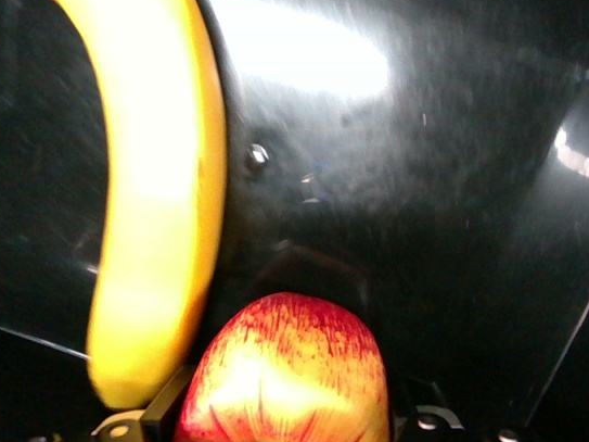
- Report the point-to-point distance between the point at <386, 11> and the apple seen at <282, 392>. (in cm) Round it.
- About 14 cm.
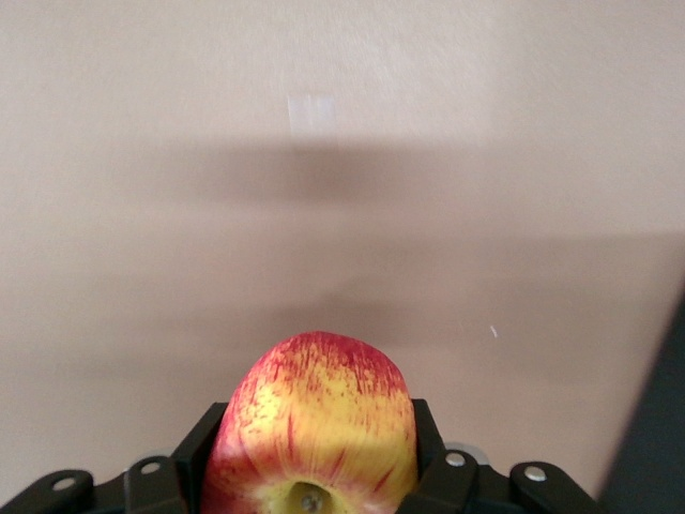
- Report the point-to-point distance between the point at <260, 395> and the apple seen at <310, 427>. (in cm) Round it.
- About 2 cm.
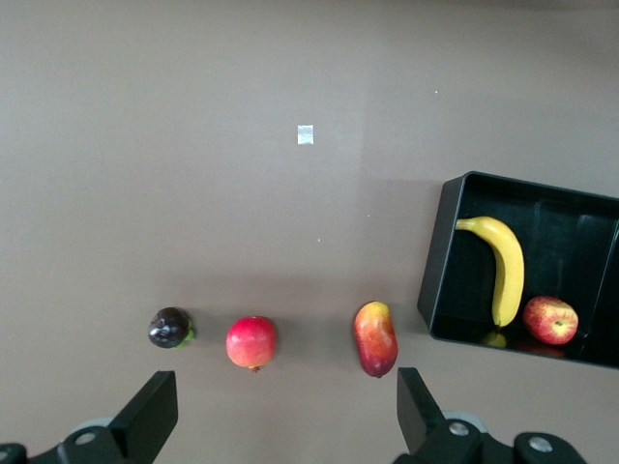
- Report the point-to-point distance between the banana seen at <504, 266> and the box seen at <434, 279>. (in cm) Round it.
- About 12 cm.
